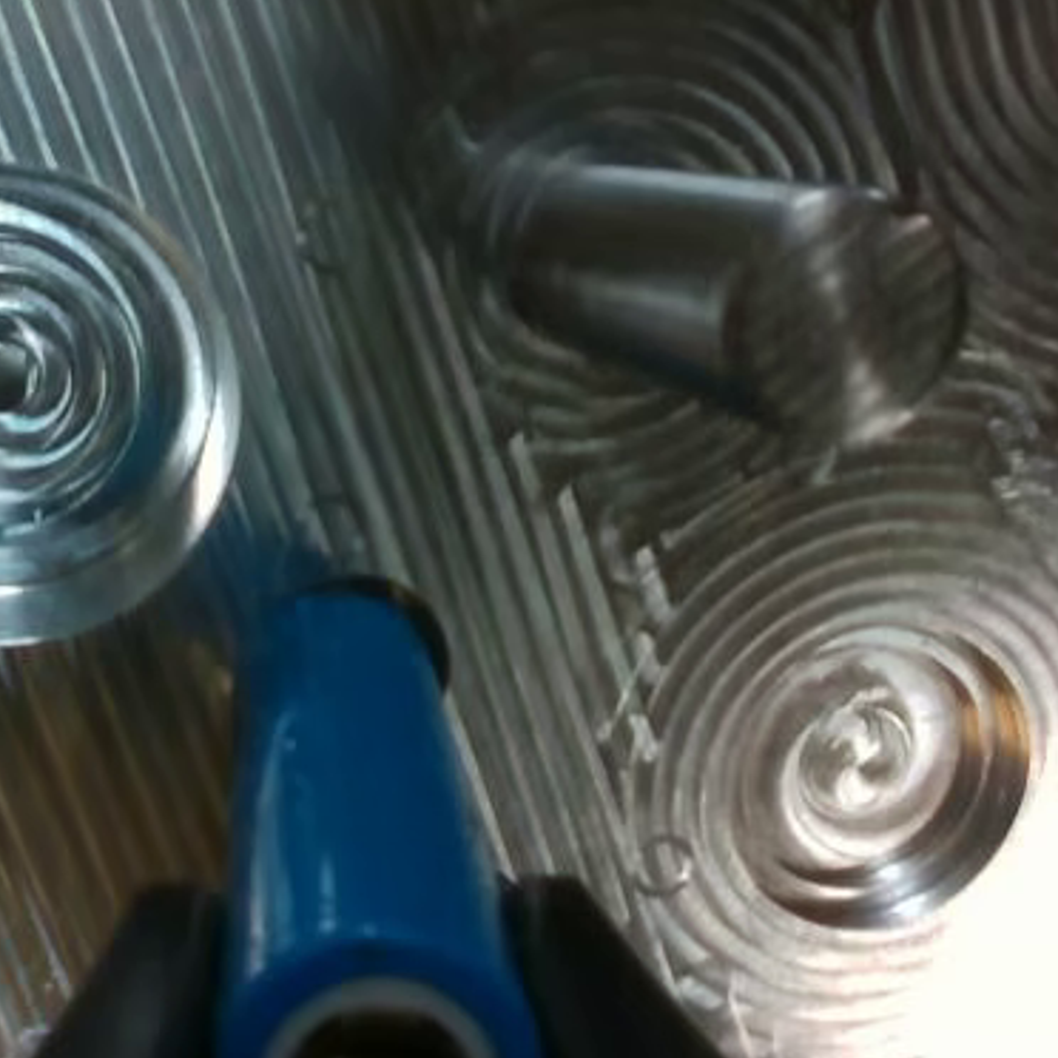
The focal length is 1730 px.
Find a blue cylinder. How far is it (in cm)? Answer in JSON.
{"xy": [379, 1039], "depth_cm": 8.7}
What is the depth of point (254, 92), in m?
0.143
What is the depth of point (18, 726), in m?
0.152
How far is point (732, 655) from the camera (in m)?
0.164
